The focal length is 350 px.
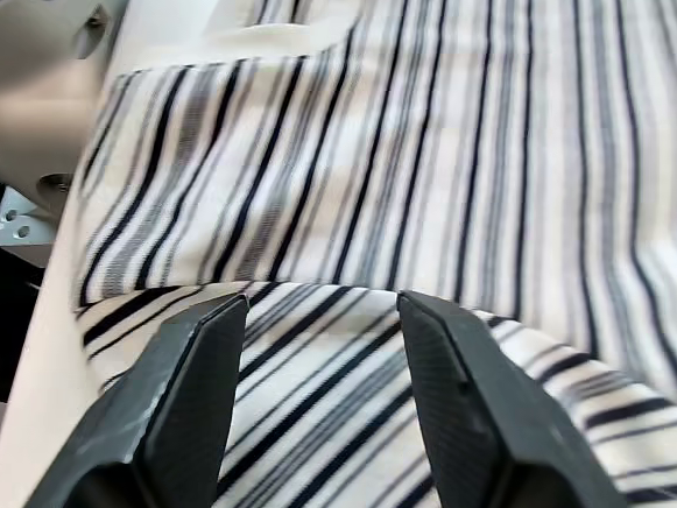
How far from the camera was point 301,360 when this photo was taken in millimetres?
123

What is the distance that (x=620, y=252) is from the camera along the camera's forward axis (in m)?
0.14

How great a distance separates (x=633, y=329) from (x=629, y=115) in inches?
3.80

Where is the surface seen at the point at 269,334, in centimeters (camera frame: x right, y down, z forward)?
(-2.5, 3.0, 12.6)

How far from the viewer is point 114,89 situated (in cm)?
16.3

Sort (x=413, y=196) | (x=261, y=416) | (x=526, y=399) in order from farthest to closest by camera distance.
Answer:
(x=413, y=196) > (x=261, y=416) > (x=526, y=399)

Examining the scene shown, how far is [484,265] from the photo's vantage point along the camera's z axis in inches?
5.61

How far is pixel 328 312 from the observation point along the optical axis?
0.424ft

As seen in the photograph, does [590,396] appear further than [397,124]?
No

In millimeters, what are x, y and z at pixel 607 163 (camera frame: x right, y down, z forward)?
(114, -38, 157)

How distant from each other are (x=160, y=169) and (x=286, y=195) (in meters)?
0.06

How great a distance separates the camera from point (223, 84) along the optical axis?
0.16m

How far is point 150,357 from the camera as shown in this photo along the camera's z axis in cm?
6.4

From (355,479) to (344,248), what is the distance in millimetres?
80

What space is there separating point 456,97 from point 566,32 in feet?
0.23

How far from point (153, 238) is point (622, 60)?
0.746ft

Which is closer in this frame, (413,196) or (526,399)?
(526,399)

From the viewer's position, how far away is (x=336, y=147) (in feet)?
0.51

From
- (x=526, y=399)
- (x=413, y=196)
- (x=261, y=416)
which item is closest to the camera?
(x=526, y=399)

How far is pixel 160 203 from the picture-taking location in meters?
0.14

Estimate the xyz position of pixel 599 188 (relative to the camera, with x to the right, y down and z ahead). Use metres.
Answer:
(0.109, -0.027, 0.154)

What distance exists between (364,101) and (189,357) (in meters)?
0.14
